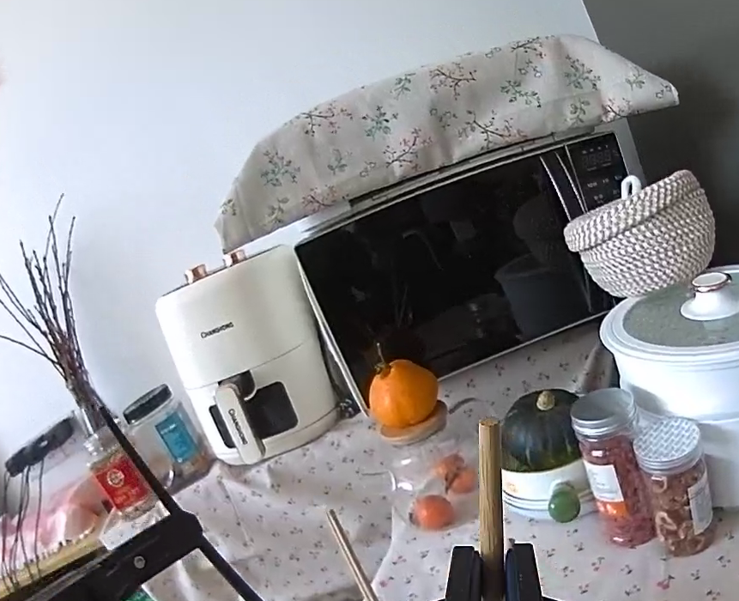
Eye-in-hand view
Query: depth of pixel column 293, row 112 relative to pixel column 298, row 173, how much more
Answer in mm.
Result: 324 mm, approximately.
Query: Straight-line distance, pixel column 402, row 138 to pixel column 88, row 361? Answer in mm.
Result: Best guess: 798 mm.
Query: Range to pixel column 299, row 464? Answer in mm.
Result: Depth: 754 mm.
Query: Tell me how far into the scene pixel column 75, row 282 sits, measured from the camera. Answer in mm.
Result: Pixel column 75, row 282 sits about 988 mm away.
